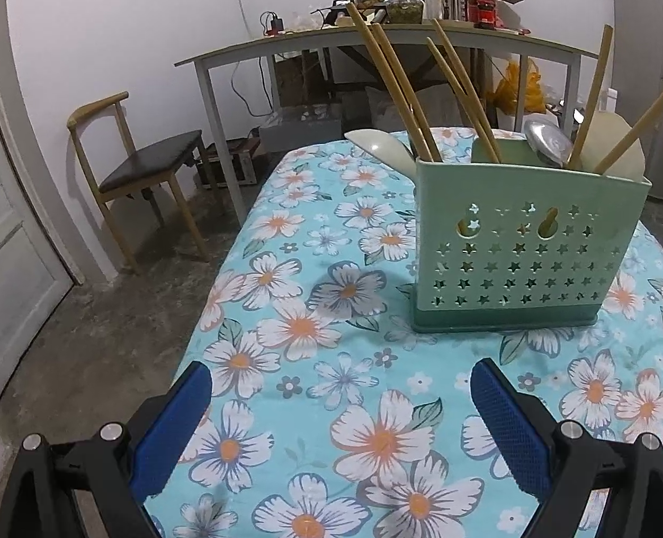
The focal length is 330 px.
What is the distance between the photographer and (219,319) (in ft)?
0.942

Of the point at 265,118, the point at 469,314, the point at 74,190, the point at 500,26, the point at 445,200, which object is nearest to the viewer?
the point at 445,200

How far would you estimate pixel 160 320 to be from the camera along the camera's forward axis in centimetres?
98.5

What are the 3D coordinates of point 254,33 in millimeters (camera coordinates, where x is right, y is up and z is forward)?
(-548, 1636, 1782)

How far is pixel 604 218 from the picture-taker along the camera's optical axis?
0.166 m

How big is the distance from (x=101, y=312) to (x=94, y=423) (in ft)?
1.646

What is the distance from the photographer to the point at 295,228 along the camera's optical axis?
37.4 cm

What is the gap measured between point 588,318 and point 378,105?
1.209 metres

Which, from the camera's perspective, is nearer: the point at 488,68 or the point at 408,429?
the point at 408,429

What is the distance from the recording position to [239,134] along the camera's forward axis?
6.490ft

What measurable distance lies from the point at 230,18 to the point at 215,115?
1.369 m

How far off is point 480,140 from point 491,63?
181.4 centimetres

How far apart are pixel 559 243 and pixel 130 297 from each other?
1.316m

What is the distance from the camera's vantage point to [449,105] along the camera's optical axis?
1204 mm

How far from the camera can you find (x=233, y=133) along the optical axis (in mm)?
1914

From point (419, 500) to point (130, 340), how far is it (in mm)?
1071

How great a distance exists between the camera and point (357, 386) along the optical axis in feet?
0.733

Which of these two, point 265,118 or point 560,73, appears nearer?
point 560,73

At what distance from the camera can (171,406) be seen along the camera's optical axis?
0.261 ft

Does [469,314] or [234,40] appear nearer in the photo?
[469,314]

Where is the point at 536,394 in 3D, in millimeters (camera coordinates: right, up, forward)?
(150, -92, 192)

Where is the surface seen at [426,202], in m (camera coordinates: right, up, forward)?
(0.057, 0.040, 0.188)

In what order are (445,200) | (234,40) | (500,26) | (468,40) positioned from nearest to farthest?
(445,200) → (468,40) → (500,26) → (234,40)
